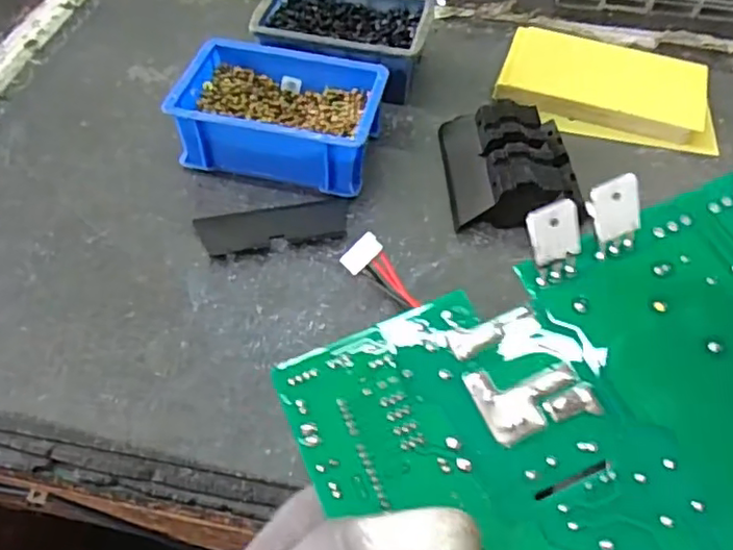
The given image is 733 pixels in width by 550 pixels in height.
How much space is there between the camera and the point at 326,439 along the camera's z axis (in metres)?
0.20

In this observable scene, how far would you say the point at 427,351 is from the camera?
20.7 centimetres

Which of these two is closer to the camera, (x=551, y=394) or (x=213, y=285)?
(x=551, y=394)

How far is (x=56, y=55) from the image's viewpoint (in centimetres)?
59.6

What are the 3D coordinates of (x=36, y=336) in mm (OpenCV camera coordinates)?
(-201, 38, 396)

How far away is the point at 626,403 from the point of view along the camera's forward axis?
196 millimetres

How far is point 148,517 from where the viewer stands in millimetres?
396

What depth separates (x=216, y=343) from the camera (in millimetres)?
398

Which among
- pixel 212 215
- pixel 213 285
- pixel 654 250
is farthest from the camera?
pixel 212 215

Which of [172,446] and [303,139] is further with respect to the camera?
[303,139]

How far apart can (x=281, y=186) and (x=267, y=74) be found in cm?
10.0

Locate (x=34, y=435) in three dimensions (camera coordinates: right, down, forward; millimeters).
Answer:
(-182, 88, 358)

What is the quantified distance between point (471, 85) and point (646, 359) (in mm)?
428

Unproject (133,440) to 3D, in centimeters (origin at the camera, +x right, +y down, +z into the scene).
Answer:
(-12.7, 9.0, 35.5)

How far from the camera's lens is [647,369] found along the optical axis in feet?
0.66

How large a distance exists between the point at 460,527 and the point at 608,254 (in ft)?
0.35

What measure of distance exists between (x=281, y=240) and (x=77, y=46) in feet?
1.06

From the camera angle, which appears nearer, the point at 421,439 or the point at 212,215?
the point at 421,439

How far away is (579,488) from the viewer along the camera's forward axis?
0.18 meters

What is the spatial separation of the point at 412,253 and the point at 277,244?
0.10 metres

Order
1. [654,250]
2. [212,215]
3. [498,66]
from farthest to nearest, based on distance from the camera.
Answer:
[498,66], [212,215], [654,250]

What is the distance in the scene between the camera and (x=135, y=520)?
0.40m

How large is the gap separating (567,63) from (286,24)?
254 mm
